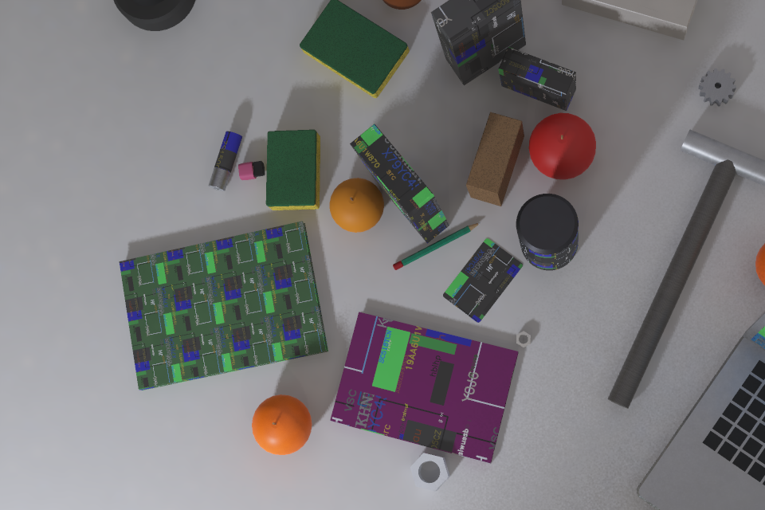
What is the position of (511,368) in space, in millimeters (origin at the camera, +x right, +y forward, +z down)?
(146, 1437, 129)

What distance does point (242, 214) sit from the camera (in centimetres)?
152.5

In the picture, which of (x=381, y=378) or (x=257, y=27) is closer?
(x=381, y=378)

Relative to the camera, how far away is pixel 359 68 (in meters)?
1.508

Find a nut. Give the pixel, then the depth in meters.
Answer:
(418, 477), 1.422 meters

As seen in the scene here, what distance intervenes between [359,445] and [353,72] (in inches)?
17.31

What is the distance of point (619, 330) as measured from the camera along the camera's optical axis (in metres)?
1.436

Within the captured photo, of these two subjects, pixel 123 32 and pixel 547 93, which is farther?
pixel 123 32

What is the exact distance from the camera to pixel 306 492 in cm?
145.8

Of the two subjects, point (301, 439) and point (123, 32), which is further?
point (123, 32)

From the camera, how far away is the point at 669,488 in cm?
138.7

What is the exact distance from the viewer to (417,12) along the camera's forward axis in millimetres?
1534

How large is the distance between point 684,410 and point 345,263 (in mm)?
422

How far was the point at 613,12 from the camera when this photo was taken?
4.829 feet

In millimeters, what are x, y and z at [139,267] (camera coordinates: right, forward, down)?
(-292, 1520, 15)

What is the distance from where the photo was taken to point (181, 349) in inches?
58.86

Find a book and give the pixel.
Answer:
(222,306)

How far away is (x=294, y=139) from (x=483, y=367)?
350 millimetres

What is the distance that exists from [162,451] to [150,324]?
0.150 metres
